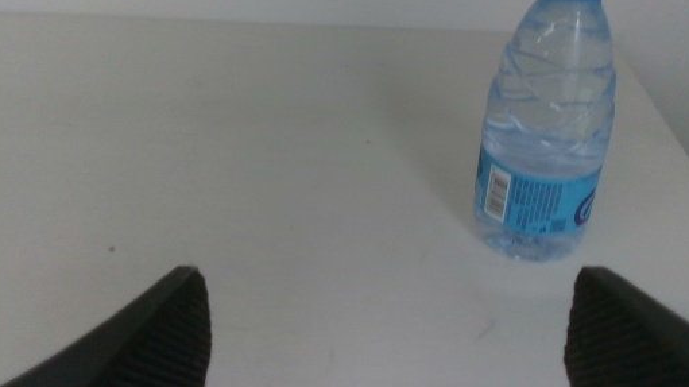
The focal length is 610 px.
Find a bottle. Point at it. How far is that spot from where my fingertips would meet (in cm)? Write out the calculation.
Where the fingertips would meet: pixel (393, 305), depth ≈ 11.9 cm
Bottle: pixel (550, 105), depth ≈ 29.6 cm
Forward = object depth - fingertip depth = 29.6 - 11.9 = 17.7 cm
Right of the fingertips ≈ 8.6 cm
Down from the fingertips ≈ -5.0 cm
Straight-line distance = √(forward² + right² + down²) = √(17.7² + 8.6² + (-5.0)²) = 20.3 cm
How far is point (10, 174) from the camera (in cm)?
40.8
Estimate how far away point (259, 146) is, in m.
0.443
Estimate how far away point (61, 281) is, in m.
0.329
